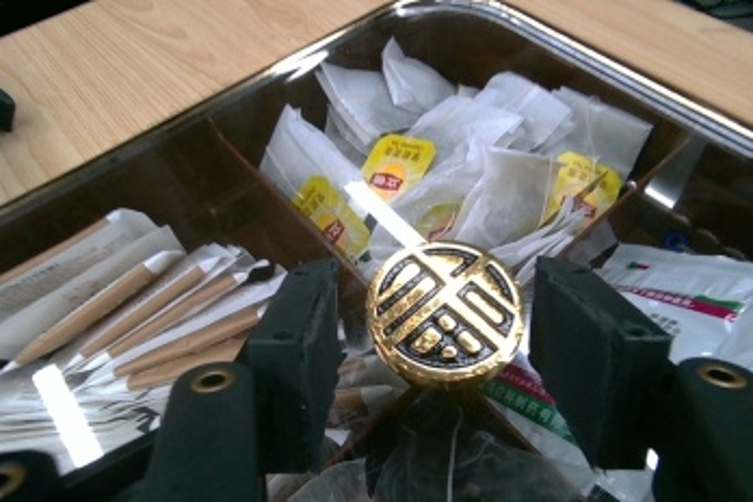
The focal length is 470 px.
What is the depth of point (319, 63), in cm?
18.8
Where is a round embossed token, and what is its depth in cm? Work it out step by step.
Pixel: (444, 308)
Opposite edges: (368, 315), (522, 315)
Apparent size = 522 - 368 = 154 px
True size ≈ 3.0 cm
Depth = focal length * true size / apparent size = 470 * 3.0 / 154 = 9.2 cm
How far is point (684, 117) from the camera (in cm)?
16.2
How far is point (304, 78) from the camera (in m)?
0.186
